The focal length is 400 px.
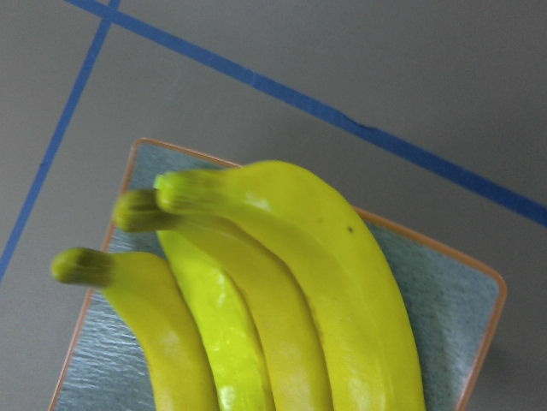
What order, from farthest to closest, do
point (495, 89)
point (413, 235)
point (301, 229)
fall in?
point (495, 89) > point (413, 235) > point (301, 229)

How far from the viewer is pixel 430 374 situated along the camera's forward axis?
0.632 ft

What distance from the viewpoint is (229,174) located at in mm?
161

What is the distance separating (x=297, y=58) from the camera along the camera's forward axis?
274 mm

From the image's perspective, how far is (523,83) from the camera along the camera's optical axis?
9.27 inches

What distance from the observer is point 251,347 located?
20.2 centimetres

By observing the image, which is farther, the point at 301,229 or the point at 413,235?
the point at 413,235

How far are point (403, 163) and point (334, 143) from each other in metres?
0.047

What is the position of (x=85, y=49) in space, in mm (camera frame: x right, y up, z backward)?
(-153, 128, -322)

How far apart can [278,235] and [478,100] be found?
0.162 metres

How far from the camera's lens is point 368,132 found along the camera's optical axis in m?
0.260

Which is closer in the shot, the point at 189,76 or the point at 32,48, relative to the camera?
the point at 189,76

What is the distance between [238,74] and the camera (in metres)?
0.286

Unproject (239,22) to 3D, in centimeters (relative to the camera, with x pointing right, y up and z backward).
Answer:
(-2.4, 13.3, -28.6)

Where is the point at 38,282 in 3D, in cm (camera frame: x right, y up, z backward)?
(-19.7, -6.3, -33.1)

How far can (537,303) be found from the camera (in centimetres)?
23.3

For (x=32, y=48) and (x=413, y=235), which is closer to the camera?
(x=413, y=235)

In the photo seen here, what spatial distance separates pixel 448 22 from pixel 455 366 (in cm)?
20.1

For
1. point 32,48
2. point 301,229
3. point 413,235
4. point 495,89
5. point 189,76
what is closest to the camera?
point 301,229

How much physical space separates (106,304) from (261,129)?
0.153m

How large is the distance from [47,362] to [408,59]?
0.360m

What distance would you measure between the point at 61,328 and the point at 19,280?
0.190ft

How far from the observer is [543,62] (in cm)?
23.3
